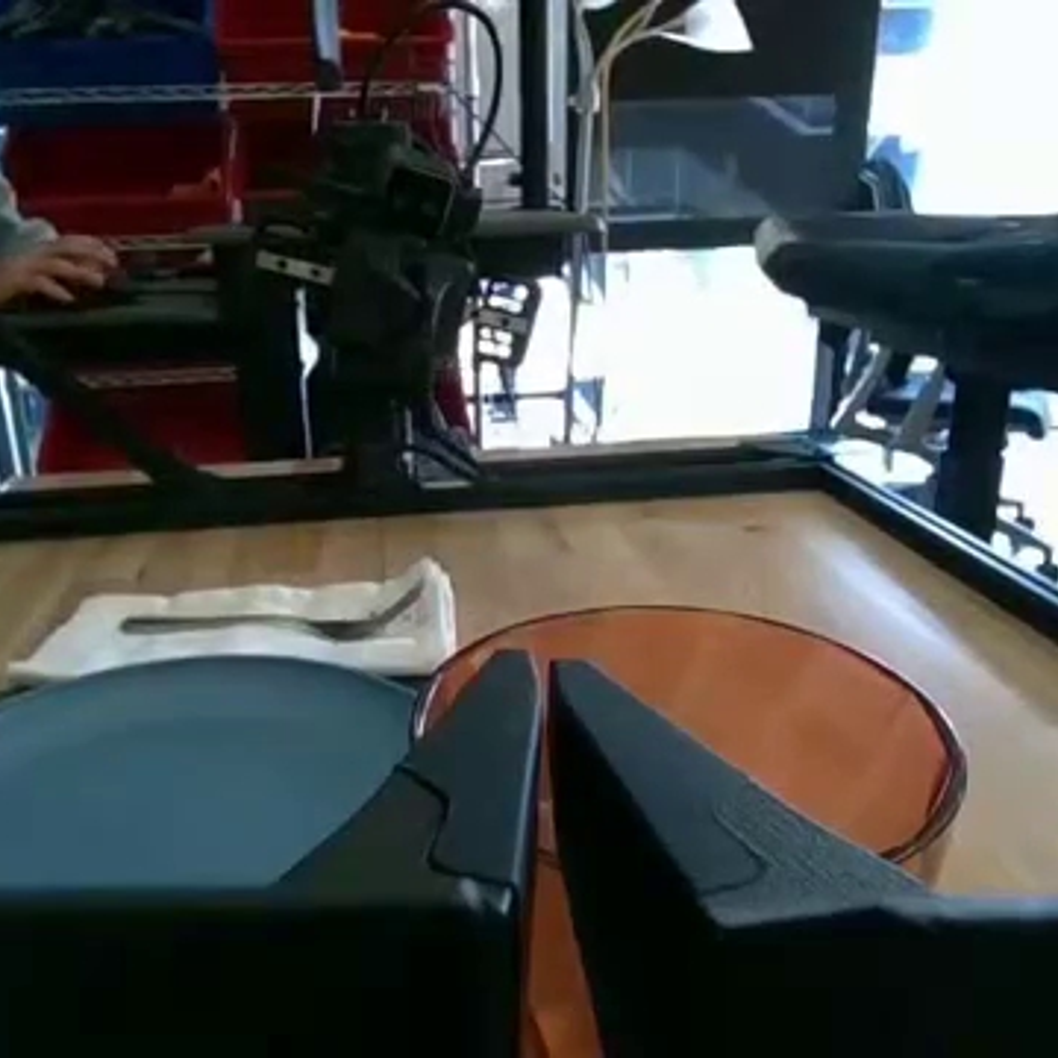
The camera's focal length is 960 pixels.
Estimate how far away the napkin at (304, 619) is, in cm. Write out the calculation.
Real span ≈ 24.1 cm
Edges: (62, 625), (452, 616)
Span in the image = √((452 - 62)² + (625 - 616)²) = 390 px
Distance = focal length × real span / span in the image = 960 × 24.1 / 390 = 59.3 cm
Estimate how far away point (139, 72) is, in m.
2.234
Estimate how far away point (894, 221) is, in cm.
149.0
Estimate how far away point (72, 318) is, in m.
1.092
